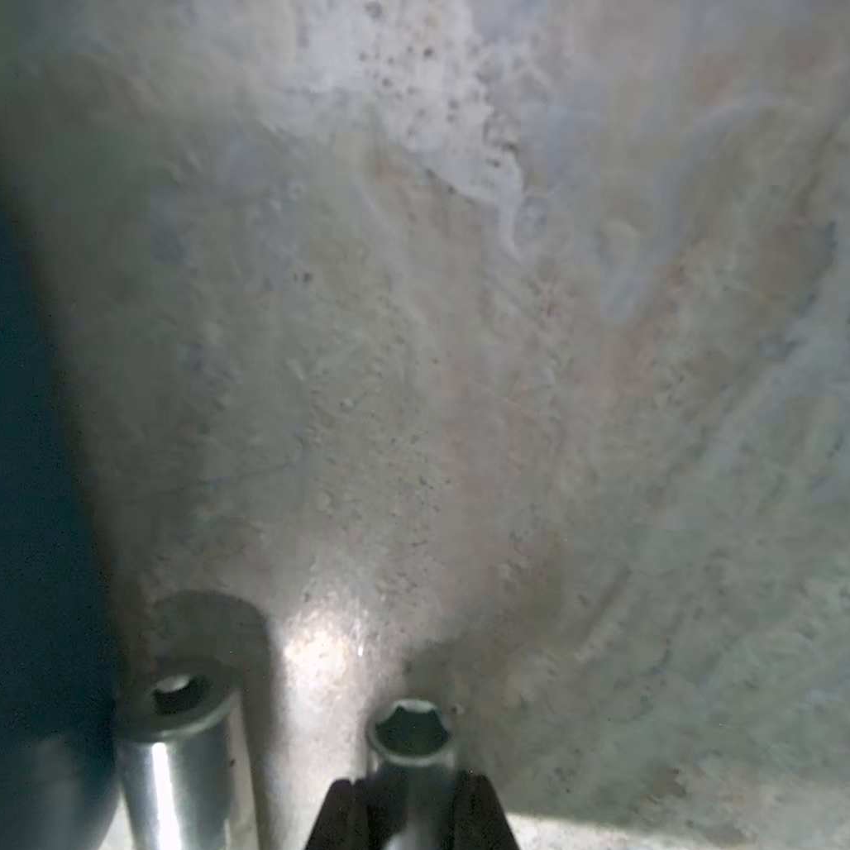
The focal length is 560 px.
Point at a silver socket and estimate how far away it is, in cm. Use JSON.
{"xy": [182, 718], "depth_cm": 8.5}
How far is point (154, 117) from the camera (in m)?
0.073
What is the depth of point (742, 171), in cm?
6.7
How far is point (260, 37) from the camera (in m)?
0.069
